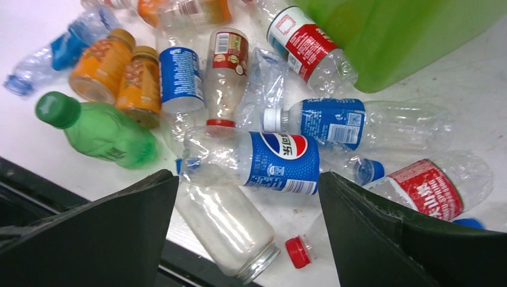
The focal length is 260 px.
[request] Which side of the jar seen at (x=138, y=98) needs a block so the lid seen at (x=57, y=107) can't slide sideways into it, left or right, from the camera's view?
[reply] left
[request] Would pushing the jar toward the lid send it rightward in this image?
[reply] no
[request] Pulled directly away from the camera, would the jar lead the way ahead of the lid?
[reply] yes
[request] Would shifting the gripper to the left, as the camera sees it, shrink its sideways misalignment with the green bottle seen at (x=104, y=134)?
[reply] yes
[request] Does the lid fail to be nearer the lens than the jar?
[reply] no
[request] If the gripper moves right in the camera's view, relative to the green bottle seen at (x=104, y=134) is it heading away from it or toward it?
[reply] away from it
